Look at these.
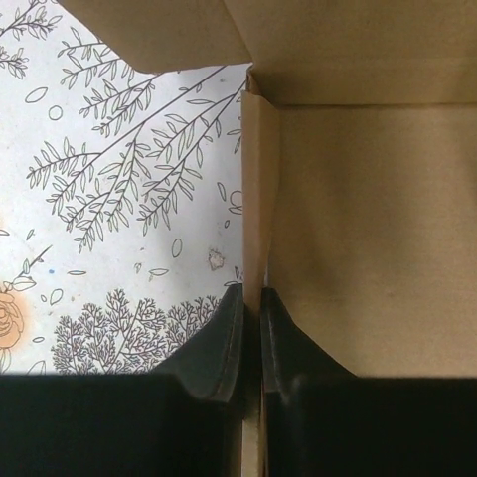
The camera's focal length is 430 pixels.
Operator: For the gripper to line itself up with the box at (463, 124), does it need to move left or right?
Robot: right
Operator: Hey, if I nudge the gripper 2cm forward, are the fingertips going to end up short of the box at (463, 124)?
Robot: yes
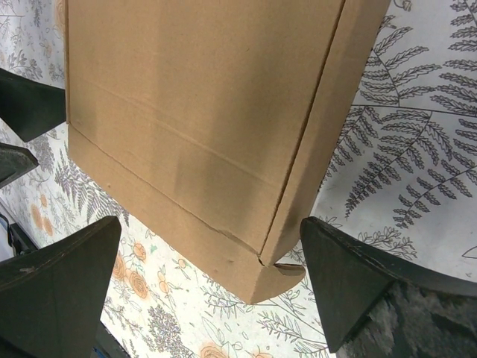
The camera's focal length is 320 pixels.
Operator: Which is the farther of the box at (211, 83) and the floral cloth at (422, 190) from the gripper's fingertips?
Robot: floral cloth
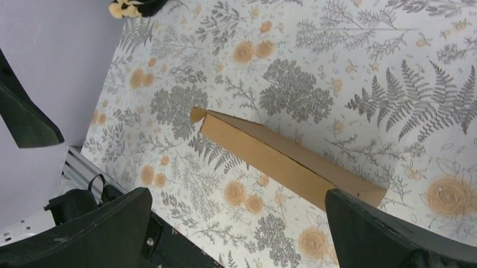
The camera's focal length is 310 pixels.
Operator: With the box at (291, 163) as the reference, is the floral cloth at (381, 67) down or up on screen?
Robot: up
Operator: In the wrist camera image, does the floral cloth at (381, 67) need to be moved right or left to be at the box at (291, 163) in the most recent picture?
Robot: left
